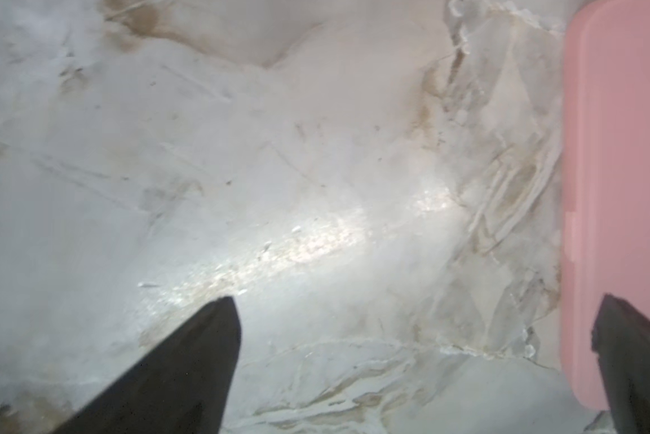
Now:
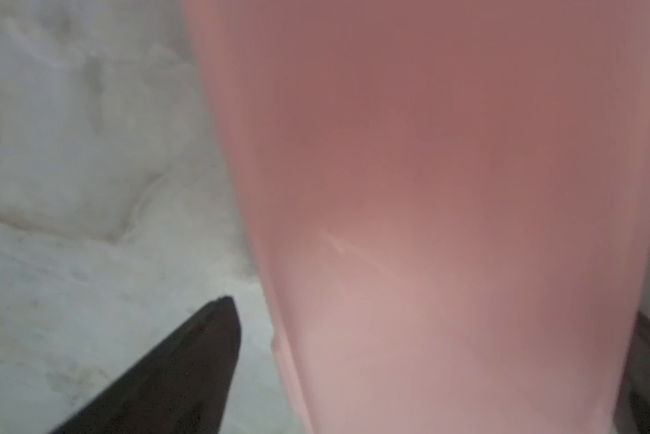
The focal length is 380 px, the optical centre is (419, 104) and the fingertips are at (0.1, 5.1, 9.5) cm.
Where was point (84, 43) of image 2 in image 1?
out of view
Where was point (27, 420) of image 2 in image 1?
[90, 246]
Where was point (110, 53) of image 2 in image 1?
out of view
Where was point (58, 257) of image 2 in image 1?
[217, 76]
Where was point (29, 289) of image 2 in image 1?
[178, 103]
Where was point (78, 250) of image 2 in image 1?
[236, 72]
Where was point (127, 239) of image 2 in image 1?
[277, 66]
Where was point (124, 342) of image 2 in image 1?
[234, 154]
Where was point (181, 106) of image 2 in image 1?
out of view
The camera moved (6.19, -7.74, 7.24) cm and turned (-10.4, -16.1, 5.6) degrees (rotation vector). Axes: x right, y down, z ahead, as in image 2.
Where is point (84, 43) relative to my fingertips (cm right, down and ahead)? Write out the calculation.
Same point in image 1: out of view, so can't triangulate
Depth by eye: about 8.1 cm
Right of the camera = (x - centre x) * depth / focal length = (84 - 419) * 8.1 / 380 = -7.1 cm
Down from the camera = (y - centre y) * depth / focal length = (43 - 104) * 8.1 / 380 = -1.3 cm
From the fingertips = (right, down, depth) - fingertips = (-7.1, -1.3, 8.1) - (0.1, 5.1, 9.5) = (-7.2, -6.4, -1.4) cm
Between the fingers? no
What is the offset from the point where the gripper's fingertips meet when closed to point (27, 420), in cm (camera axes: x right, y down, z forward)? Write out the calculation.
Same point in image 1: (90, 246)
Lens distortion: small
Without the rotation = (90, 246) rotated by (10.4, 16.1, -5.6) degrees = (262, 175)
Parallax in y = 175 - 420 = -245 px
Pixels from centre = 175 - 104 = 71 px
Depth = (focal length * move down - pixels from centre * move ahead) / parallax = (380 * (-7.74) - 71 * 7.24) / (-245) = (-2941.2 - 514.04) / (-245) = -3455.24 / (-245) = 14.1 cm
Right of the camera: about -14.6 cm
Down from the camera: about 11.0 cm
From the fingertips = (right, down, depth) - fingertips = (-14.6, 11.0, 14.1) - (0.1, 5.1, 9.5) = (-14.7, 5.9, 4.6) cm
Between the fingers? no
